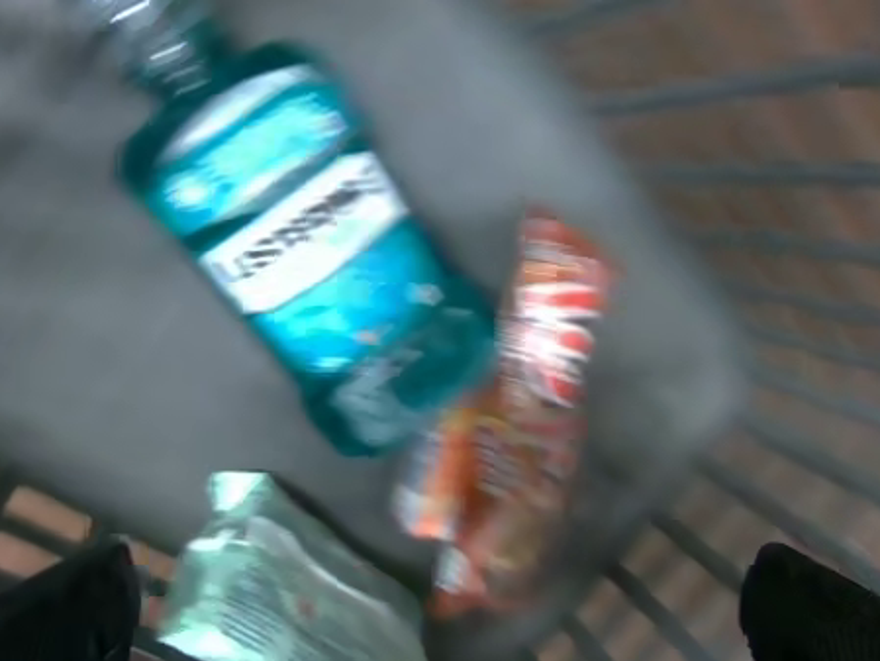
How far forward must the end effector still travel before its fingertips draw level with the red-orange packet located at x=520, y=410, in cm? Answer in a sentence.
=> In the gripper's forward direction, the gap from the tips to the red-orange packet located at x=520, y=410 measures 13.8 centimeters.
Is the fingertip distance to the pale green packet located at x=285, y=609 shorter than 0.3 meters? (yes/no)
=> Yes.
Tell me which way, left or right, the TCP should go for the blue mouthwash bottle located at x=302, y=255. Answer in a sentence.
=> For alignment with the blue mouthwash bottle located at x=302, y=255, the direction of travel is left.
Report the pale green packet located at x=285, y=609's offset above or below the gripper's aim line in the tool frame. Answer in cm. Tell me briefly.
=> Go 10.1 centimeters down.
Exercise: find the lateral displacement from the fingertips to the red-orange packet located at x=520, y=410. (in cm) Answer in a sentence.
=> For the fingers to line up with the red-orange packet located at x=520, y=410, the hand should shift 3.3 centimeters right.
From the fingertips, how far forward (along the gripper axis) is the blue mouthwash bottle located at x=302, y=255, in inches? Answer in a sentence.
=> To be level with the blue mouthwash bottle located at x=302, y=255, the gripper must still advance 4.9 inches.
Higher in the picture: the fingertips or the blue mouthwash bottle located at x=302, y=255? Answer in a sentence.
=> The blue mouthwash bottle located at x=302, y=255 is higher in the picture.
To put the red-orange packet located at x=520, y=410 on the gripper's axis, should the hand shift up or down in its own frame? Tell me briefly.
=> It's down.
